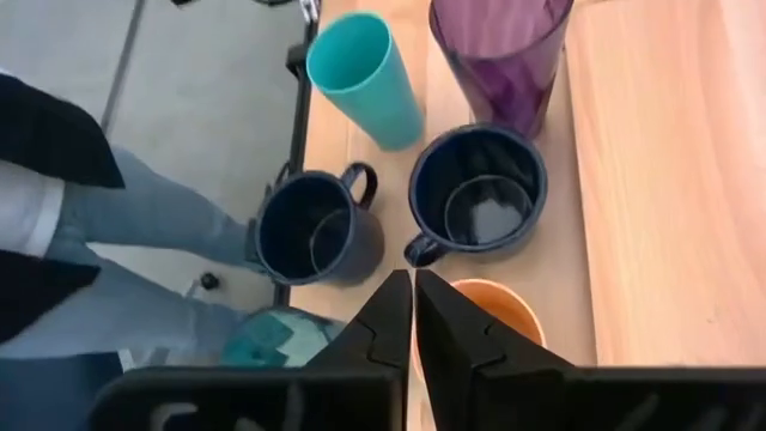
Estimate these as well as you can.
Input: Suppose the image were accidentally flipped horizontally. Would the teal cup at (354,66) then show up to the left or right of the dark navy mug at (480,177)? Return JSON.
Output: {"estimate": "right"}
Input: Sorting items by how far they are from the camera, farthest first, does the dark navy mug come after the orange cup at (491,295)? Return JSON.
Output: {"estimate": "no"}
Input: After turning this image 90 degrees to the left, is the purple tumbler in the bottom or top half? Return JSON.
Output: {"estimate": "top"}
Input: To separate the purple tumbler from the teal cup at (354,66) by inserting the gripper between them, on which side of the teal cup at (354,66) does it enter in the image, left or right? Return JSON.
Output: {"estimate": "right"}
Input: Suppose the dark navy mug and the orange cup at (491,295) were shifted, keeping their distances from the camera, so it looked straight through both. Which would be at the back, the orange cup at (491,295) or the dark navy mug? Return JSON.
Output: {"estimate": "the dark navy mug"}
